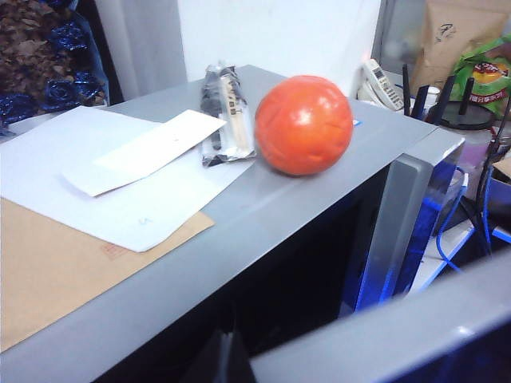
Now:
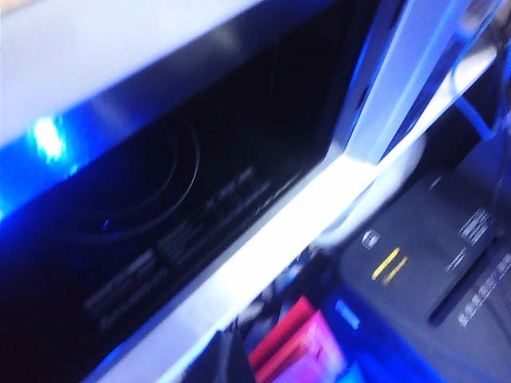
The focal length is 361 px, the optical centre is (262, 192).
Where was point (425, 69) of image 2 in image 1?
[400, 250]
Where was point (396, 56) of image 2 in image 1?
[378, 242]
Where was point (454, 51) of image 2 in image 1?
[422, 235]
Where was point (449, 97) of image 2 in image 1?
[441, 260]
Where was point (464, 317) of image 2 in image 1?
out of view
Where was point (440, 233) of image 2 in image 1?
out of view
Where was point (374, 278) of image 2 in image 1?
out of view
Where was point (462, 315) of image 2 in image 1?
out of view
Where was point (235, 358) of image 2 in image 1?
on the gripper
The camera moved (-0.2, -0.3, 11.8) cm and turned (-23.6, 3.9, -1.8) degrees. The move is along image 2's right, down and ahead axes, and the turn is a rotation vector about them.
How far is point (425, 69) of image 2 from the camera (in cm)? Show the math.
In image 1: (400, 250)
Lens distortion: small
Without the rotation = (400, 250) rotated by (23.6, -3.9, 1.8) degrees = (375, 103)
Shift in x = 375 - 425 = -50 px
Pixels from centre = 375 - 262 = 113 px
Depth = (focal length * move right - pixels from centre * move ahead) / shift = (361 * (-0.2) - 113 * 11.8) / (-50) = (-72.2 - 1333.4) / (-50) = -1405.6 / (-50) = 28.1 cm
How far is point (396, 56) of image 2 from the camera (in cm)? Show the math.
In image 1: (378, 242)
Lens distortion: small
Without the rotation = (378, 242) rotated by (23.6, -3.9, 1.8) degrees = (355, 94)
Shift in x = 355 - 396 = -41 px
Pixels from centre = 355 - 262 = 93 px
Depth = (focal length * move right - pixels from centre * move ahead) / shift = (361 * (-0.2) - 93 * 11.8) / (-41) = (-72.2 - 1097.4) / (-41) = -1169.6 / (-41) = 28.5 cm
